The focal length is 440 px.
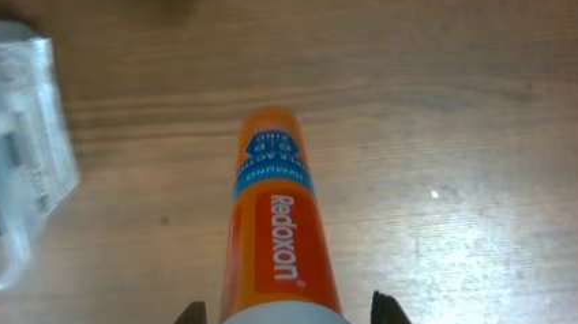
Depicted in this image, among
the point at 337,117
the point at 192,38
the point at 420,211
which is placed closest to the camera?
the point at 192,38

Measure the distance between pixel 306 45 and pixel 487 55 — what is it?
0.113m

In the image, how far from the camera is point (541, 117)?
0.972 feet

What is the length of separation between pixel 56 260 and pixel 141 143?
0.368ft

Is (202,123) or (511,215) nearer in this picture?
(202,123)

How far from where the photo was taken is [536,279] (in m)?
0.338

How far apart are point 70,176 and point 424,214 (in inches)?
9.35

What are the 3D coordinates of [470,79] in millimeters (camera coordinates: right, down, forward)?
(114, -52, 285)

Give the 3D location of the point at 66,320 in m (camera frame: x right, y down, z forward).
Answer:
(-0.170, 0.121, 0.326)

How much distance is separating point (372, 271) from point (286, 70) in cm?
16.0

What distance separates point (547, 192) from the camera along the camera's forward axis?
12.38 inches

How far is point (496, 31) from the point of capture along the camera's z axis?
276 mm

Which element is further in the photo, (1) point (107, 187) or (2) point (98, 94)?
(1) point (107, 187)

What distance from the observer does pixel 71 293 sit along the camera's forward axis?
0.318 metres

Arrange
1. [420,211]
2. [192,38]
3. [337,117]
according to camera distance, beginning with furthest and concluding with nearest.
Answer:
[420,211] → [337,117] → [192,38]

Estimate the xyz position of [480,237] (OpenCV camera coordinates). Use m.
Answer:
(0.137, 0.054, 0.323)

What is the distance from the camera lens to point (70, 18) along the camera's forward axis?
0.257m

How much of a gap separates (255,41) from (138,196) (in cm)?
13.0

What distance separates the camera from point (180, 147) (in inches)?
11.31

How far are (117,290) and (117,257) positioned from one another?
2.8 centimetres

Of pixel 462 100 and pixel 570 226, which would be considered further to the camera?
pixel 570 226

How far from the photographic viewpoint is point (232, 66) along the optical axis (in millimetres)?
272

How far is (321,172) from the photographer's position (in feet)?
0.981
